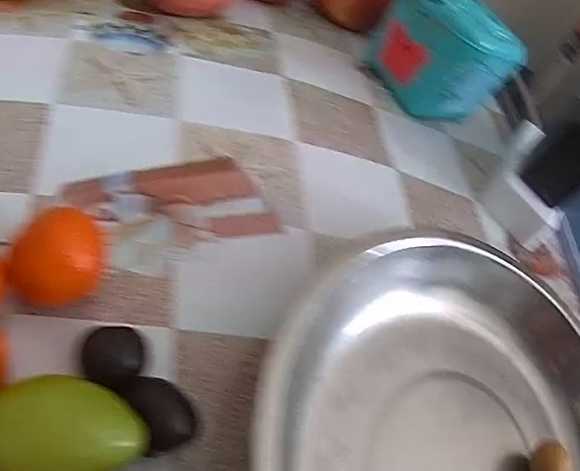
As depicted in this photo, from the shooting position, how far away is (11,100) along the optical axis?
243 mm

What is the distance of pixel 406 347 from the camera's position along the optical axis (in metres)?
0.246

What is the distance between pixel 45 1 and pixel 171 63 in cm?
10.6

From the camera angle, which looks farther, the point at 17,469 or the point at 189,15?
the point at 189,15

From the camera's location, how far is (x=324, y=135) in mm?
311

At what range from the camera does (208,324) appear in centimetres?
21.2

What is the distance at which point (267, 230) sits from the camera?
0.252 m

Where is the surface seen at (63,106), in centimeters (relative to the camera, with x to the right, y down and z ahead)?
(-11.2, -7.2, 25.1)

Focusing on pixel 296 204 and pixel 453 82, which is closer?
pixel 296 204

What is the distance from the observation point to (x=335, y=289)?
0.688ft

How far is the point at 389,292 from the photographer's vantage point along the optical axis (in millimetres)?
247

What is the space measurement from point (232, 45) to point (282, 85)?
0.148 feet

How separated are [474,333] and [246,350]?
131 mm

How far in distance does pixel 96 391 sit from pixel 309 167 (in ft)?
0.584

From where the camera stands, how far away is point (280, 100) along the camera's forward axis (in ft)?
1.033

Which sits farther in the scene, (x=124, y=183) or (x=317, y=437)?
(x=124, y=183)

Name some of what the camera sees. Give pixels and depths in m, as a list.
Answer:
- teal plastic box (447, 47): 0.322 m
- checked tablecloth (76, 111): 0.252 m
- round shiny metal tray (447, 370): 0.251 m

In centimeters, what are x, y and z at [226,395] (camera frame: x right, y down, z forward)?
(-2.4, 6.2, 19.8)
